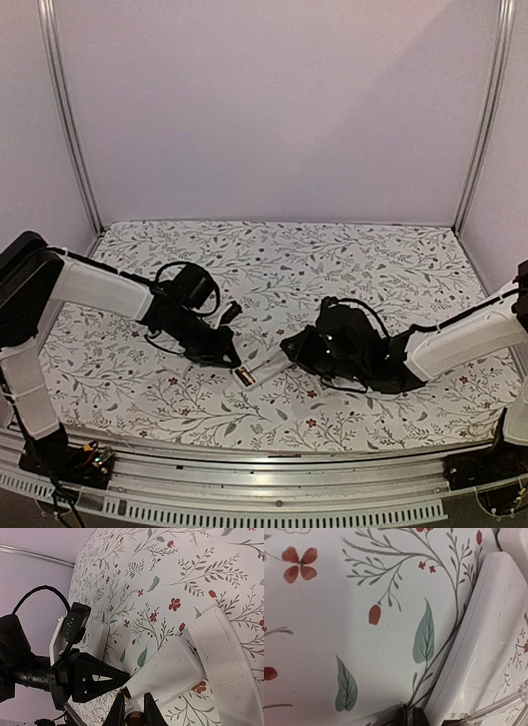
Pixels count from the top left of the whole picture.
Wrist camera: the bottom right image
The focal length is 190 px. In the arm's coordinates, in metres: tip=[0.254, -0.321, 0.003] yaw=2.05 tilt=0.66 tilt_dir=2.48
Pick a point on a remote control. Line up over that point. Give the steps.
Remote control: at (484, 637)
Going straight down, the gripper lands at: (406, 712)
Gap right in the picture ≈ 0.038 m
Gap up in the picture ≈ 0.040 m
Picture right, in the arm's axes = (cos(yaw), sin(yaw)) = (cos(2.05), sin(2.05)) = (-0.461, 0.887)
Picture up, in the arm's axes = (-sin(yaw), cos(yaw)) = (-0.887, -0.461)
Move = gap right × picture right + gap up × picture up = 0.038 × (-0.461, 0.887) + 0.040 × (-0.887, -0.461) = (-0.053, 0.015) m
New position = tip + move = (0.254, -0.321) + (-0.053, 0.015) = (0.201, -0.306) m
Distance to move = √((-0.053)² + 0.015²) = 0.055 m
Already lined up (within 0.02 m)? 0.055 ≥ 0.02, so no
